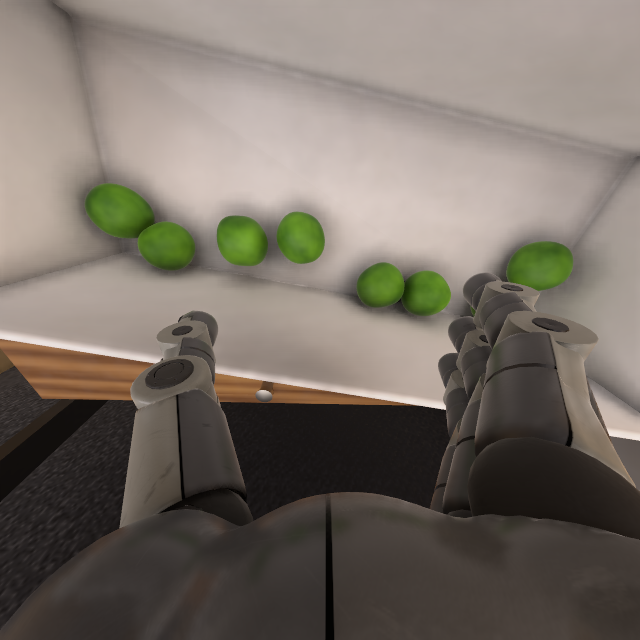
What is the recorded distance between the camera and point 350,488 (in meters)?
0.838

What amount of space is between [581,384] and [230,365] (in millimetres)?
242

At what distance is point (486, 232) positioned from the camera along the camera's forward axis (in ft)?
1.352

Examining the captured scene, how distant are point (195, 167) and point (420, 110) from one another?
0.361 metres

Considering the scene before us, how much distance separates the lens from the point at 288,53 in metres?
0.280

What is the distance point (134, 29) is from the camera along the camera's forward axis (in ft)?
0.985

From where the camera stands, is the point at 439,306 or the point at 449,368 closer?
the point at 449,368

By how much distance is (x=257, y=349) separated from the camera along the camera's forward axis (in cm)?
26.7

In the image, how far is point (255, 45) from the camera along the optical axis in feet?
0.912

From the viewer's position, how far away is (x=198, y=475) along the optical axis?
0.061 metres

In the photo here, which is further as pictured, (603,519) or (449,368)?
(449,368)

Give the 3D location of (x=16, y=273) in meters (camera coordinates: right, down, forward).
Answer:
(-0.389, -0.060, 0.292)

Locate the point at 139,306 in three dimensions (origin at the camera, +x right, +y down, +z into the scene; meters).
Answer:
(-0.236, -0.018, 0.298)

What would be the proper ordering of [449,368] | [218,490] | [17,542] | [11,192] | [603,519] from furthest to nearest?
[17,542] > [11,192] > [449,368] > [218,490] > [603,519]

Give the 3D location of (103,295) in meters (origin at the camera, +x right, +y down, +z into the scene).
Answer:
(-0.290, -0.033, 0.304)

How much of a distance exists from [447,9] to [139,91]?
40.7 centimetres

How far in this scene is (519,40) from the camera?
190mm

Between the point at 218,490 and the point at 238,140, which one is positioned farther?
the point at 238,140

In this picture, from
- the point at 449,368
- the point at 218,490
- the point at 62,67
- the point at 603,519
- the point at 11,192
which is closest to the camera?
the point at 603,519

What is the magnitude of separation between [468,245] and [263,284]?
393 mm

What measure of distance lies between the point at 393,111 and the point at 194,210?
0.359 metres

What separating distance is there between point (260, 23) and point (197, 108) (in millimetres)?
160

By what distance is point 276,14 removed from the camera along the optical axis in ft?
0.722
